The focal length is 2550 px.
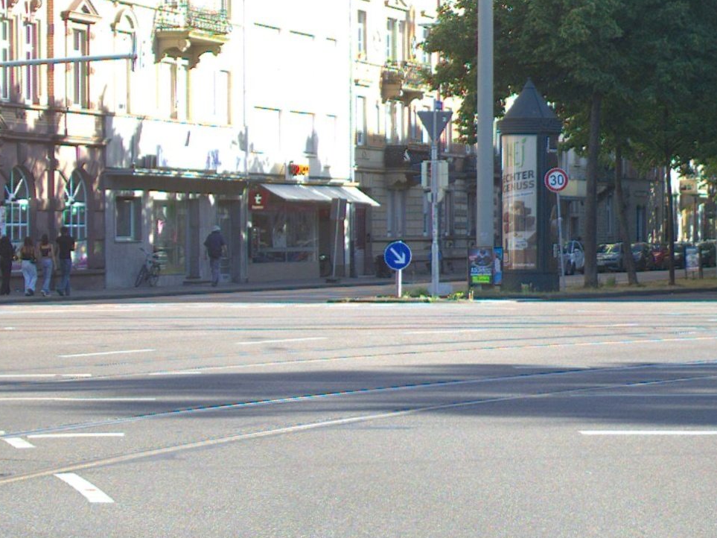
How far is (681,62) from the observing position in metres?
67.8

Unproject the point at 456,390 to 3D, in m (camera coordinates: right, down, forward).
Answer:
(0.80, 0.98, 20.62)

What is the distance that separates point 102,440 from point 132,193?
2408 inches

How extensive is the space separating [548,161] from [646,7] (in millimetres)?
6272

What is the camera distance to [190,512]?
12489 millimetres

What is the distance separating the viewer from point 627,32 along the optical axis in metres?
66.6

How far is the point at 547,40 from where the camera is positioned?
68.0 metres

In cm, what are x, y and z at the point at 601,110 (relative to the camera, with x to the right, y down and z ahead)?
(712, -460, 7458)

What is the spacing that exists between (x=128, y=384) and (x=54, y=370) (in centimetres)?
237

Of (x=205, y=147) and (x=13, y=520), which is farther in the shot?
(x=205, y=147)

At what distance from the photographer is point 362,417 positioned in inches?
710

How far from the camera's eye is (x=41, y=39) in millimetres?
72320

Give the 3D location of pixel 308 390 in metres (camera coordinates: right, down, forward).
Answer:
(-0.40, 0.97, 20.57)

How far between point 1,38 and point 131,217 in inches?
353

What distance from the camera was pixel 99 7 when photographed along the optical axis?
7445cm

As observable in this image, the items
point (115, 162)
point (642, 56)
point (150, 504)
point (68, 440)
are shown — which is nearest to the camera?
point (150, 504)

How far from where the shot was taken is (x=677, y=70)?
67845mm

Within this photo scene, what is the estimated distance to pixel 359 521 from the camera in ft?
39.9

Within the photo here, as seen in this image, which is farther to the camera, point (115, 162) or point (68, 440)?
point (115, 162)

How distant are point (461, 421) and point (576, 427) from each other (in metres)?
0.84

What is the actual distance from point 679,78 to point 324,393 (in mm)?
48893

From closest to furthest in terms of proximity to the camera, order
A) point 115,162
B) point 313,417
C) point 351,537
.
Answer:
point 351,537 < point 313,417 < point 115,162
